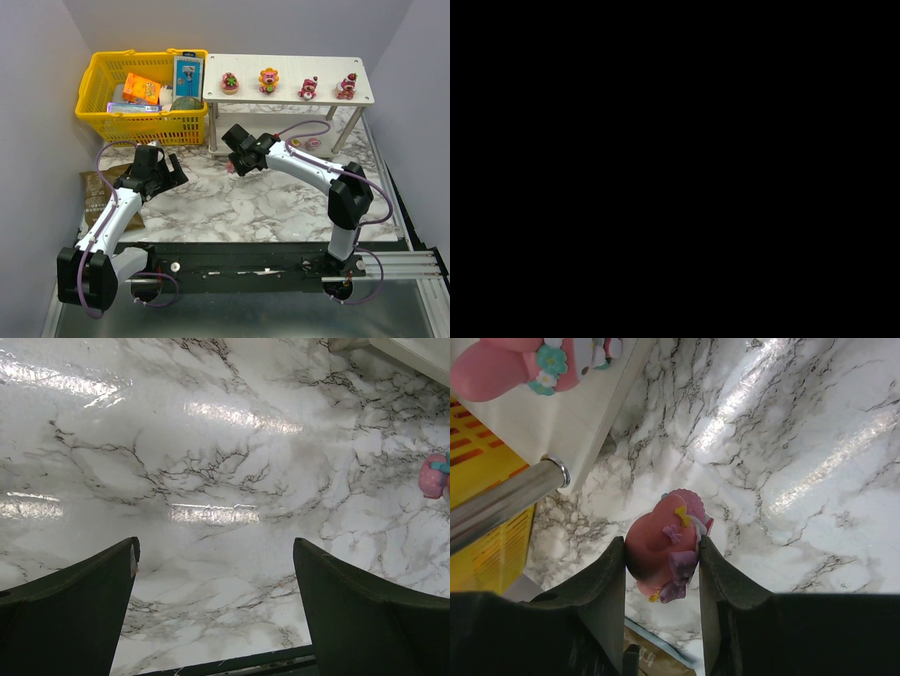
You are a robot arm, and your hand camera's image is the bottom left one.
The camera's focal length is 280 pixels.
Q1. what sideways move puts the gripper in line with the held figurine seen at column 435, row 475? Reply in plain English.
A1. 17.1 centimeters to the right, approximately.

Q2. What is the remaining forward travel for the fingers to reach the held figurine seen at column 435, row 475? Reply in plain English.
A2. 7.8 centimeters ahead.

